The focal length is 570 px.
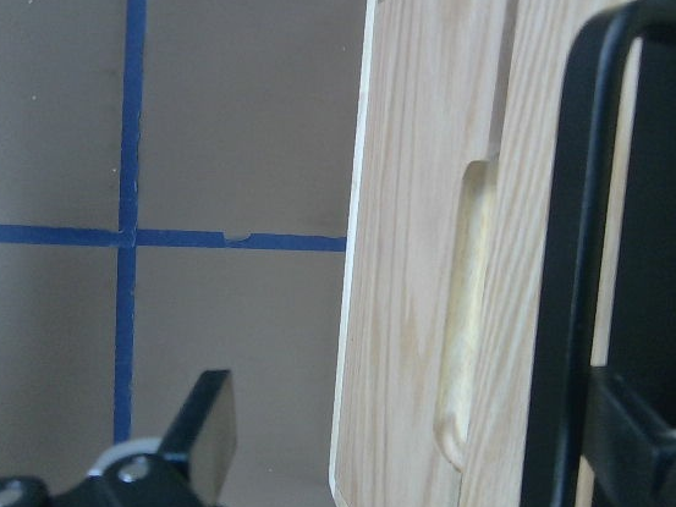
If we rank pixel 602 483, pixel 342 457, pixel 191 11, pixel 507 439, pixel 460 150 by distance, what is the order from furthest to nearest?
pixel 342 457 > pixel 191 11 > pixel 460 150 > pixel 507 439 > pixel 602 483

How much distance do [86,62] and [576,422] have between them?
0.29m

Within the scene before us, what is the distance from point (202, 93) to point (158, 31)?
3.8 centimetres

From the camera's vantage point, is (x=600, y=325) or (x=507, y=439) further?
(x=507, y=439)

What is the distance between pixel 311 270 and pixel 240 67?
12.6 cm

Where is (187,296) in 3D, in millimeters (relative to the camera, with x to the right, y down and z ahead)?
(-88, 25, 338)

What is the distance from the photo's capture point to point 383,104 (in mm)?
309

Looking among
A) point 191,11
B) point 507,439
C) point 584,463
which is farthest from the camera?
point 191,11

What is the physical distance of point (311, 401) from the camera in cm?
37.1

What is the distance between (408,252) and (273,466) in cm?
18.7

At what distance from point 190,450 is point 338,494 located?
0.28 m

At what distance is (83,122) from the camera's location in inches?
12.11

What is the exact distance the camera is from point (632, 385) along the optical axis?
5.62 inches

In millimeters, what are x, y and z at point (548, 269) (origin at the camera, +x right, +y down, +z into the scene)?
(51, 4, 136)

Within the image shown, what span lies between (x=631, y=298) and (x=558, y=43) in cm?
8.3

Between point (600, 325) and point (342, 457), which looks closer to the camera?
point (600, 325)

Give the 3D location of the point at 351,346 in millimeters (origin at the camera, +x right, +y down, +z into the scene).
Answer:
(8, 56, 347)

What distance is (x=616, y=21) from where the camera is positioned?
4.68 inches

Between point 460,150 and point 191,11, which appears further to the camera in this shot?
point 191,11

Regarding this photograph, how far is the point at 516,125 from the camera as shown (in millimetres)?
192

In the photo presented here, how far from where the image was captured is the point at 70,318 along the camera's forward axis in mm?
323

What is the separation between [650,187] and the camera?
138 millimetres

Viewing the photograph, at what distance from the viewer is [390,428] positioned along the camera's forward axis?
286mm
